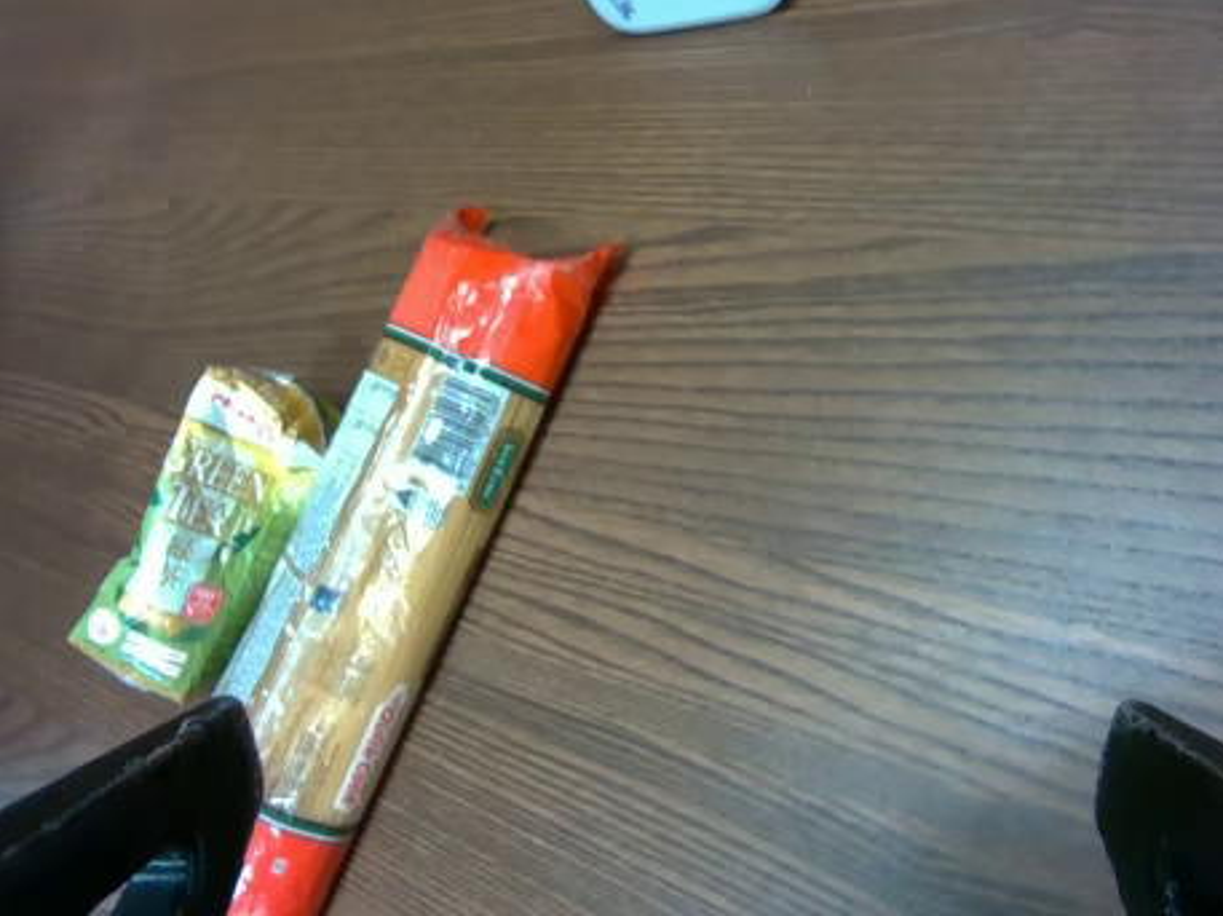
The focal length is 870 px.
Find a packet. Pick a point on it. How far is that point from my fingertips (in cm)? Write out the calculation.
Where the fingertips would meet: at (672, 748), depth: about 9.5 cm
Packet: at (161, 625), depth: about 34.3 cm
Forward = object depth - fingertip depth = 34.3 - 9.5 = 24.8 cm
Right of the fingertips: about -20.4 cm
Down from the fingertips: about 4.3 cm
Straight-line distance = sqrt(forward^2 + right^2 + down^2) = sqrt(24.8^2 + (-20.4)^2 + 4.3^2) = 32.4 cm
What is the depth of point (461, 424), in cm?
33.0
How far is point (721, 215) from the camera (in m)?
0.345
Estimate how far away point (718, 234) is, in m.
0.342
